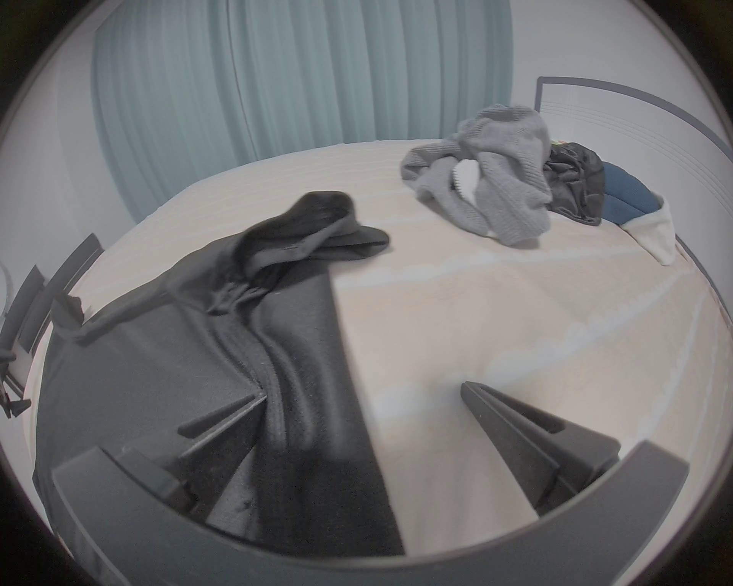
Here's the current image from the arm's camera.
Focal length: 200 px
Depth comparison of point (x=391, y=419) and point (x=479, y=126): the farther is point (x=479, y=126).
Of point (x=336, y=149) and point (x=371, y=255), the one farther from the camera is point (x=336, y=149).
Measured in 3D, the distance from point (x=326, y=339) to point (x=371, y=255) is 7.0 cm.
